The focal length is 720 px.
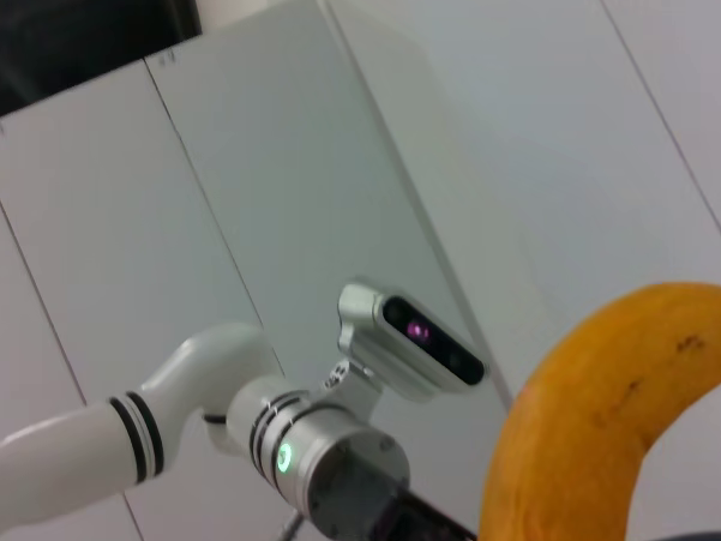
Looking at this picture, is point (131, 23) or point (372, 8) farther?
point (131, 23)

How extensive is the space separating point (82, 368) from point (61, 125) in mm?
491

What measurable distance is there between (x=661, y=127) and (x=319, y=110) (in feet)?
3.12

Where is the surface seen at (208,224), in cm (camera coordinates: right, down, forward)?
(-30.6, -9.2, 146.2)

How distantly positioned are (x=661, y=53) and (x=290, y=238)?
968 mm

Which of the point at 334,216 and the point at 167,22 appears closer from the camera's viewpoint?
the point at 334,216

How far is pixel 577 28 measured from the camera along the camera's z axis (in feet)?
2.15

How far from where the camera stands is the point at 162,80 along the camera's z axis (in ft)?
4.87

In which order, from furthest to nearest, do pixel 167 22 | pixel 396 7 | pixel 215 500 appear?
pixel 167 22 → pixel 215 500 → pixel 396 7

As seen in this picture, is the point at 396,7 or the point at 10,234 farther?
the point at 10,234

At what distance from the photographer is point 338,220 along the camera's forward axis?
1.46 metres

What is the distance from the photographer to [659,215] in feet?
2.15

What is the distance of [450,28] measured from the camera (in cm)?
87.5

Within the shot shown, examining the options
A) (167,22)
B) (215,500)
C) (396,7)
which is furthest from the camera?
(167,22)

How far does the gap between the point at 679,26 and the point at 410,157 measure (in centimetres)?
85.2

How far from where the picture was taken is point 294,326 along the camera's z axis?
1.45m

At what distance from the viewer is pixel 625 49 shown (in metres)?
0.61

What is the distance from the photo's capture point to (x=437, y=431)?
1.42 metres

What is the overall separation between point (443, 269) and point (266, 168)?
1.341 ft

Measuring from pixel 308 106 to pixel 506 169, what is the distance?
682mm

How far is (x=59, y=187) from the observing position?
146.9 centimetres

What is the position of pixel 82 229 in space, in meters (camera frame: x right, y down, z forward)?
(-0.556, -0.082, 1.463)

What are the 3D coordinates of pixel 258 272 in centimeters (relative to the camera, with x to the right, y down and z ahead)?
(-20.4, 0.5, 145.4)
